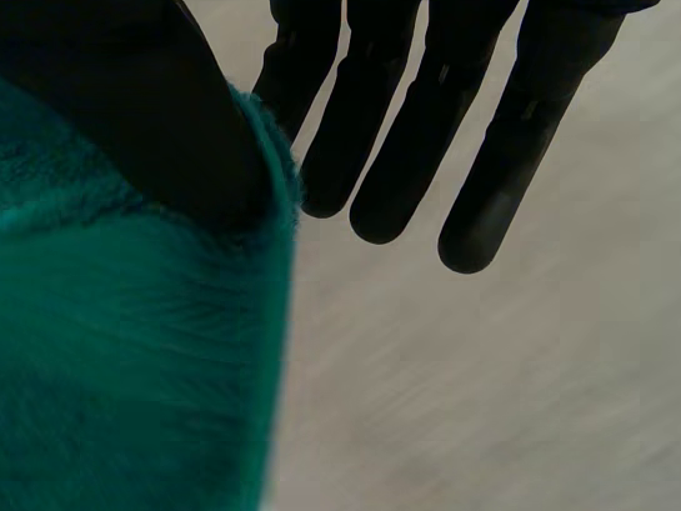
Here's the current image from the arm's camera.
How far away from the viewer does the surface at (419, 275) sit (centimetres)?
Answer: Estimated at 52.7cm.
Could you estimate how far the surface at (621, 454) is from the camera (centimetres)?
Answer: Its depth is about 48.4cm.
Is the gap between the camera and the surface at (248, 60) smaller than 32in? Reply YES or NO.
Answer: YES
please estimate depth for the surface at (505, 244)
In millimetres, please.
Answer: It's roughly 514mm from the lens.
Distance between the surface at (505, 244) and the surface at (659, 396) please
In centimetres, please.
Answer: Somewhere around 20.2cm.
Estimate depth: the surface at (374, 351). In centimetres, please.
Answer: 52.9cm, roughly.
